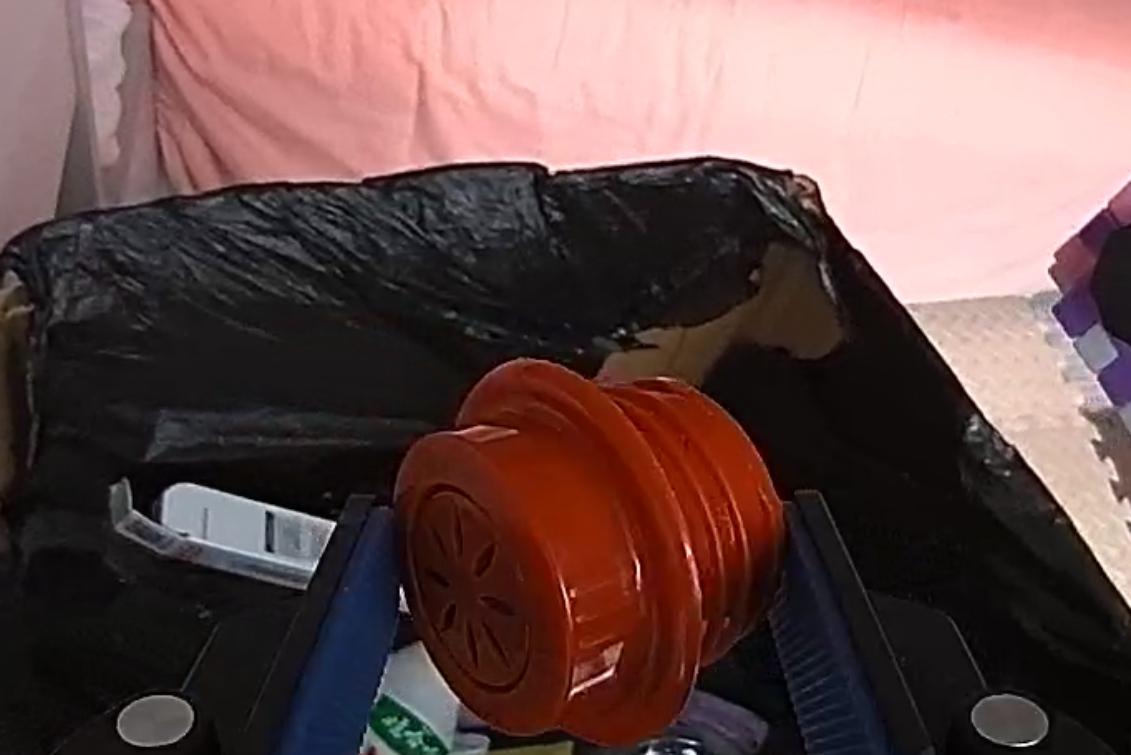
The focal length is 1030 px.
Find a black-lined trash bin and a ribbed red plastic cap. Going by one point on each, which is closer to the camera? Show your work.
Black-lined trash bin: pixel (417, 271), depth: about 36.9 cm
Ribbed red plastic cap: pixel (584, 550), depth: about 9.5 cm
Compare the depths: 9.5 < 36.9
Closer to the camera: ribbed red plastic cap
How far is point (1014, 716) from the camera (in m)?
0.075
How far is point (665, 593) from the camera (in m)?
0.096
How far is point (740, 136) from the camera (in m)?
0.987
